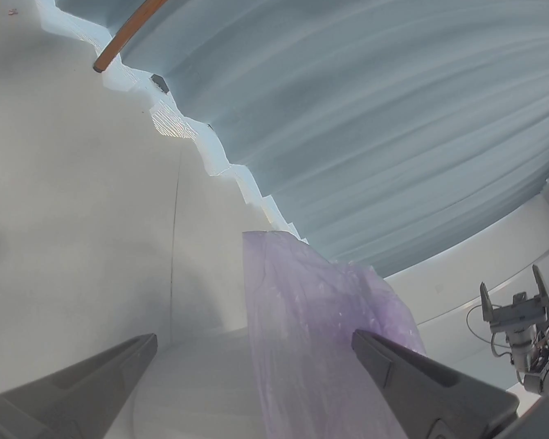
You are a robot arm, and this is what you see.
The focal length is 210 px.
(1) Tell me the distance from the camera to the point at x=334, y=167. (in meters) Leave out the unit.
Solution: 0.781
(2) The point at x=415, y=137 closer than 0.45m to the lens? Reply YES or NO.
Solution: NO
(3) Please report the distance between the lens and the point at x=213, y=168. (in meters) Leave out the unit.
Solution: 0.584
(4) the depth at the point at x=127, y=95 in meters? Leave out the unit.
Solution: 0.347
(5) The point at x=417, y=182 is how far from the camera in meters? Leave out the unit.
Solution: 0.934
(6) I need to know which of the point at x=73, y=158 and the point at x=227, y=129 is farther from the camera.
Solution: point at x=227, y=129
